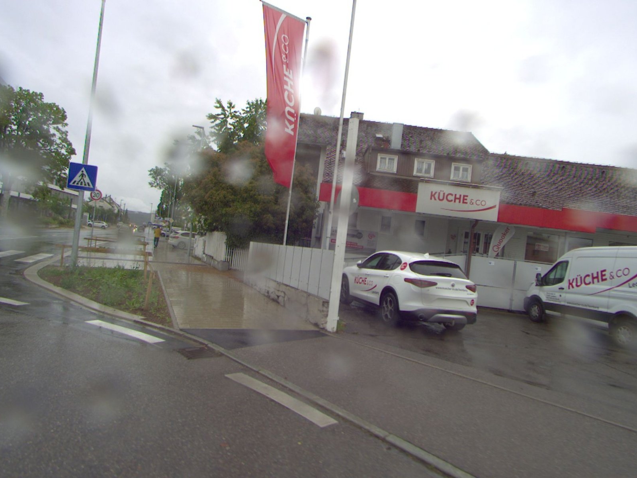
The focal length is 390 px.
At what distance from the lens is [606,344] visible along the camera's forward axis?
9992mm

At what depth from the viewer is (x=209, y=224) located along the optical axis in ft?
63.3

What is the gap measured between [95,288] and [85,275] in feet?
7.34

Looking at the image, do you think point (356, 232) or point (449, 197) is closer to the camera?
point (449, 197)

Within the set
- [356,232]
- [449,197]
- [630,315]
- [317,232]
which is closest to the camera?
[630,315]

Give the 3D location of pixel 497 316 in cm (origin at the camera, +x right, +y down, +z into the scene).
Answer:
(584, 244, 1287)

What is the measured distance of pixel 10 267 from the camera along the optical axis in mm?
10639

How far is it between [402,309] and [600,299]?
19.5 ft

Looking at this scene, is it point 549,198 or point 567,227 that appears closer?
point 567,227

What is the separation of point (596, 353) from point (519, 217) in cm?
599

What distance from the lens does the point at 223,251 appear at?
16915 mm

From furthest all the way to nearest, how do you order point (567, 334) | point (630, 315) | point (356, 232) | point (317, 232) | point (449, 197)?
point (317, 232) > point (356, 232) > point (449, 197) > point (567, 334) > point (630, 315)

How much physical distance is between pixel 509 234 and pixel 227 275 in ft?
34.9

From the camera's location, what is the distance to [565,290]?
1154cm

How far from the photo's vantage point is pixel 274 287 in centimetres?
997

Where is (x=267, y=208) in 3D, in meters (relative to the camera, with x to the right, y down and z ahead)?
(-2.00, -1.13, 15.40)

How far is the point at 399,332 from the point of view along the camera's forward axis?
8173mm

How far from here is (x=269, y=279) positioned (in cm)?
1075

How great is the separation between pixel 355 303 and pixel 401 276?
3534 millimetres

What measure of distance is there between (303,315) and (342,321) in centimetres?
80

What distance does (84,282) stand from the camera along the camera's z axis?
994 cm

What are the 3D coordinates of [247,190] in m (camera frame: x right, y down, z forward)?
(-2.80, -1.83, 15.51)

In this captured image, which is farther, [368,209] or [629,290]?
[368,209]
